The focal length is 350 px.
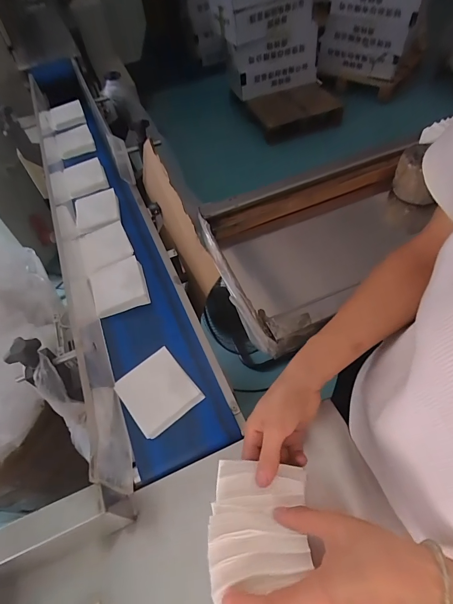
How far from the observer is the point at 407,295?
400mm

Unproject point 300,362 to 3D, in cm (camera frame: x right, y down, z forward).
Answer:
(8.7, 7.2, 41.8)

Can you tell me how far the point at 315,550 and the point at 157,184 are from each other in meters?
0.684

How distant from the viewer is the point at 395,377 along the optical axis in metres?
0.351

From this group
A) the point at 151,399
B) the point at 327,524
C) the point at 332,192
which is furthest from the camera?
the point at 332,192

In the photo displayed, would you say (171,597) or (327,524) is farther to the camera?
(171,597)

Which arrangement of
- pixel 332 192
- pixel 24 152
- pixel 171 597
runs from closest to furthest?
pixel 171 597
pixel 332 192
pixel 24 152

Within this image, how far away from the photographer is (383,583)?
10.53 inches

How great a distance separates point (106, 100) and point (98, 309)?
78.1 cm

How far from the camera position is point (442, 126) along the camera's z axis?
2.140 ft

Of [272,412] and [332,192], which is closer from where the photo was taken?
[272,412]

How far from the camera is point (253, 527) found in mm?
344

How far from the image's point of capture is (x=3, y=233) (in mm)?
1609

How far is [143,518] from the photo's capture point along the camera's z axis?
43.9cm

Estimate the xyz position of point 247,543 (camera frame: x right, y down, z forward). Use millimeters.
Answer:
(20, 230, 337)

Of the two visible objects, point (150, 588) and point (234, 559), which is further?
point (150, 588)

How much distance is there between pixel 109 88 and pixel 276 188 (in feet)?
2.310

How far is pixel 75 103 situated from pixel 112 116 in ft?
0.368

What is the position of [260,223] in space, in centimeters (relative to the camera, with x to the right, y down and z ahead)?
(6.5, -14.9, 66.8)

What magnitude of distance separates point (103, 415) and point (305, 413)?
24.4 cm

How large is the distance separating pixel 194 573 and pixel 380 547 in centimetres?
22.8

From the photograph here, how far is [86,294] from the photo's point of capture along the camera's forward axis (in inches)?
24.74

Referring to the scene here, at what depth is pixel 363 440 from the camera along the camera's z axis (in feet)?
1.388
